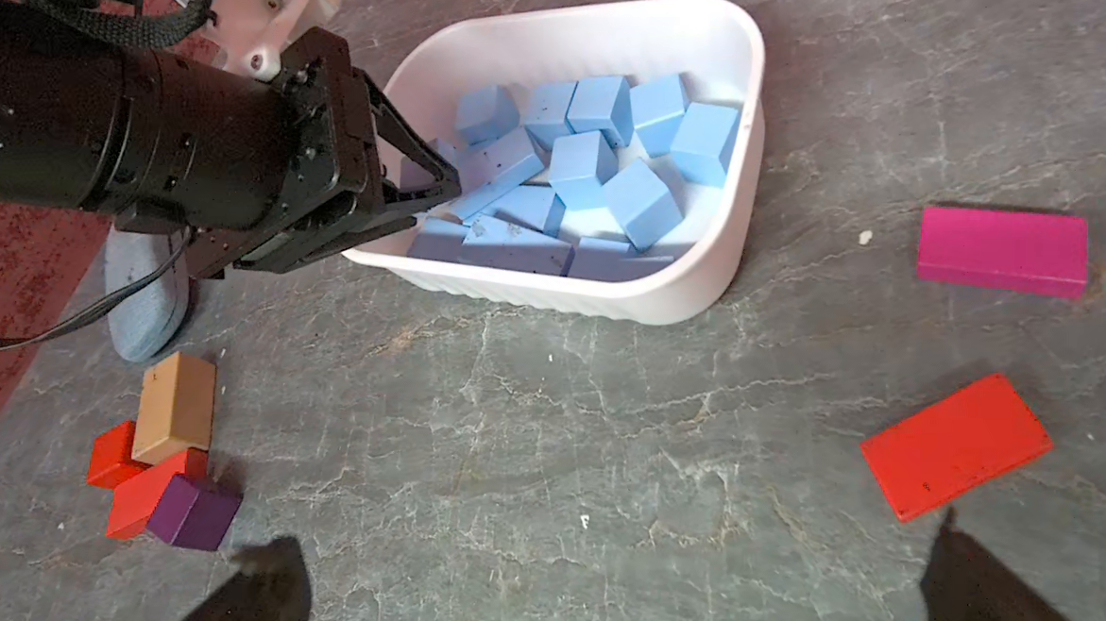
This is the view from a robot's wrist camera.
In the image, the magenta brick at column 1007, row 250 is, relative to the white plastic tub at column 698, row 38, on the right.
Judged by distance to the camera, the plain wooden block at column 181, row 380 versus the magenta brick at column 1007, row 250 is farther.
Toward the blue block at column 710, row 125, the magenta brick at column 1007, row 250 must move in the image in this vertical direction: up.
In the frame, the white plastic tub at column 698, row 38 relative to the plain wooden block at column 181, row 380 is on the right.
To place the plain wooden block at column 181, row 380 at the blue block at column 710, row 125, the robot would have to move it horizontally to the right in the image.
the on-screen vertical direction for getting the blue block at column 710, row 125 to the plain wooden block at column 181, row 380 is down
